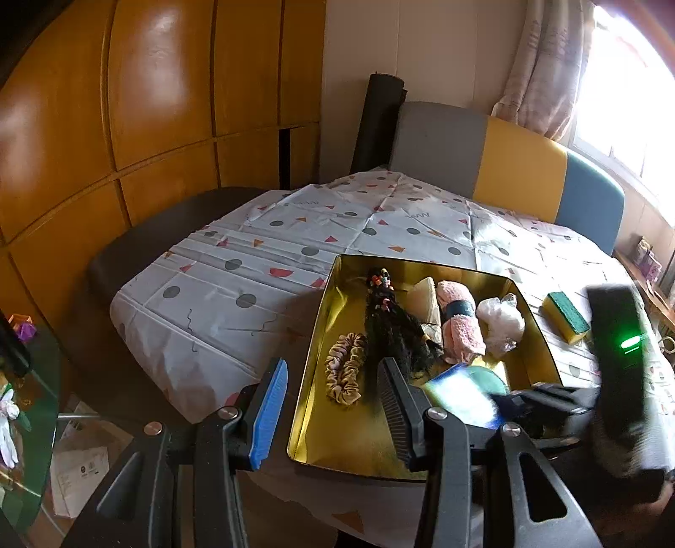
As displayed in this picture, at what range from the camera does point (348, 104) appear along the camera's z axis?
114.7 cm

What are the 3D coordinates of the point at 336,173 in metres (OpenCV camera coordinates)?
(0.027, -0.725, 1.428)

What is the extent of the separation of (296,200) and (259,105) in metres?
0.60

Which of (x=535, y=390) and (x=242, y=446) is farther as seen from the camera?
(x=535, y=390)

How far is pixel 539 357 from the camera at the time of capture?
234 mm

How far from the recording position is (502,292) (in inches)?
13.30

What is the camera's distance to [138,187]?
0.55 m

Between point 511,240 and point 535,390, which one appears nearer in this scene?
point 535,390

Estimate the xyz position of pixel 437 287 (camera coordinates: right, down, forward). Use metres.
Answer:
(0.143, -0.009, 0.332)

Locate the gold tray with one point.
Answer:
(320, 337)

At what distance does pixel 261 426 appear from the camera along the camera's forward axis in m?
0.07

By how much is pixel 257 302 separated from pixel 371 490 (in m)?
0.27

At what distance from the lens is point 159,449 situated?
0.06m

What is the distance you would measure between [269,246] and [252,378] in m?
0.27

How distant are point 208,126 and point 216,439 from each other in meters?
0.96

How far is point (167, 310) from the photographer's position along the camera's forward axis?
325 mm

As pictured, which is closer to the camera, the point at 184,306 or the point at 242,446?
the point at 242,446

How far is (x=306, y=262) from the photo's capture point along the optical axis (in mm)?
424
